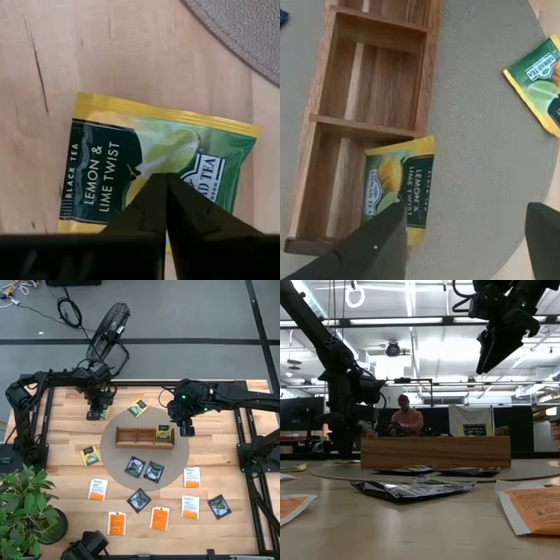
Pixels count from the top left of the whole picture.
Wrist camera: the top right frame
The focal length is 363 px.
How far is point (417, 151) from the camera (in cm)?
22.4
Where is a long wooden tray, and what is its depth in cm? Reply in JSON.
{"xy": [376, 87], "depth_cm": 28.4}
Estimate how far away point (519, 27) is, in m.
0.329
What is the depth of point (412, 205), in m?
0.219
